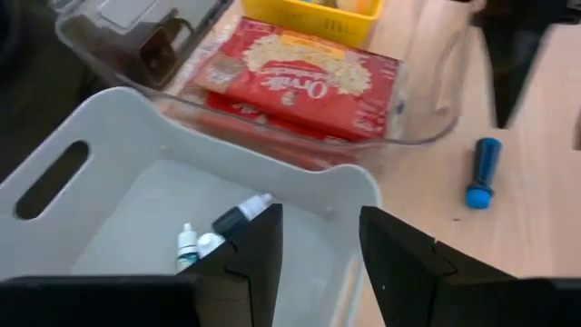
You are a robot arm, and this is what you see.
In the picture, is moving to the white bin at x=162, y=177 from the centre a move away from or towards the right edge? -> away from
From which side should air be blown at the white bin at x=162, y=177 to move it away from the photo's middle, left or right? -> right
